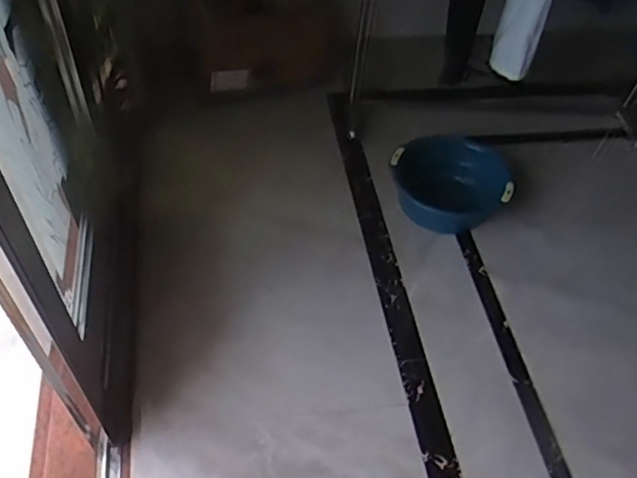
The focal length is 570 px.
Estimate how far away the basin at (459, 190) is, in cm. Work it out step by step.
Edge pixels: (394, 184), (514, 184)
Real span ≈ 34.8 cm
Apparent span = 514 - 394 = 120 px
Depth = focal length * real span / apparent span = 570 * 34.8 / 120 = 165.3 cm
